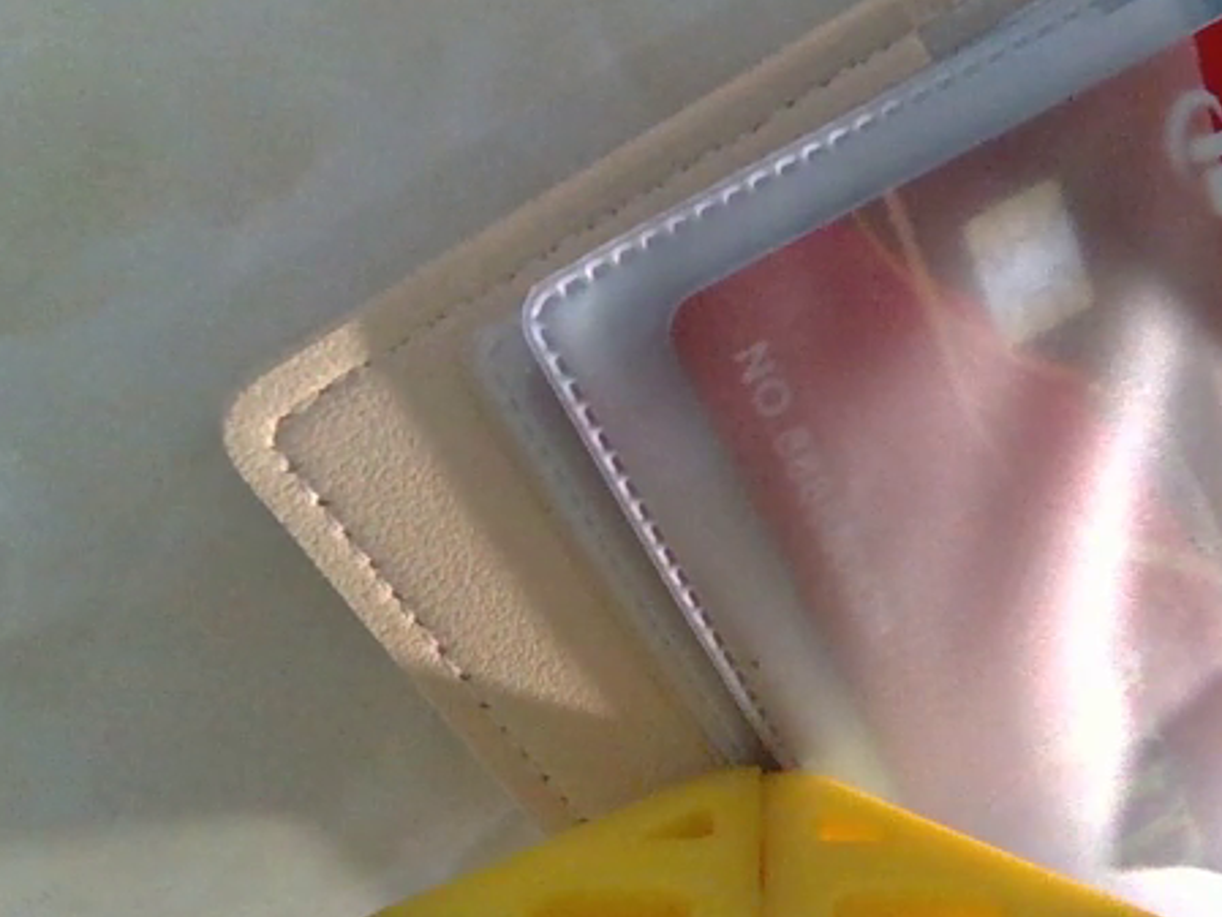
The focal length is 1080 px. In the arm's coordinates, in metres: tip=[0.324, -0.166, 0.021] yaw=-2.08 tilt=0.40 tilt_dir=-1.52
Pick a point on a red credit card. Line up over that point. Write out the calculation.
Red credit card: pixel (992, 458)
Going straight down, the gripper lands at: (737, 781)
Gap right in the picture ≈ 0.017 m
Gap up in the picture ≈ 0.033 m
Picture right, in the arm's axes = (cos(yaw), sin(yaw)) = (cos(-2.08), sin(-2.08)) = (-0.487, -0.873)
Picture up, in the arm's axes = (-sin(yaw), cos(yaw)) = (0.873, -0.487)
Move = gap right × picture right + gap up × picture up = 0.017 × (-0.487, -0.873) + 0.033 × (0.873, -0.487) = (0.021, -0.031) m
Goal = tip + move = (0.324, -0.166) + (0.021, -0.031) = (0.345, -0.197) m
Length of the move = √(0.021² + (-0.031)²) = 0.037 m
Lined up before moving (within 0.02 m)? 0.037 ≥ 0.02, so no
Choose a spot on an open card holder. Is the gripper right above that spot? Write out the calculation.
Open card holder: pixel (406, 512)
Going straight down, the gripper lands at: (737, 781)
Gap right in the picture ≈ -0.028 m
Gap up in the picture ≈ 0.030 m
Picture right, in the arm's axes = (cos(yaw), sin(yaw)) = (cos(-2.08), sin(-2.08)) = (-0.487, -0.873)
Picture up, in the arm's axes = (-sin(yaw), cos(yaw)) = (0.873, -0.487)
Move = gap right × picture right + gap up × picture up = -0.028 × (-0.487, -0.873) + 0.030 × (0.873, -0.487) = (0.040, 0.010) m
Goal = tip + move = (0.324, -0.166) + (0.040, 0.010) = (0.364, -0.156) m
Length of the move = √(0.040² + 0.010²) = 0.041 m
Lined up (within 0.02 m)? 0.041 ≥ 0.02, so no
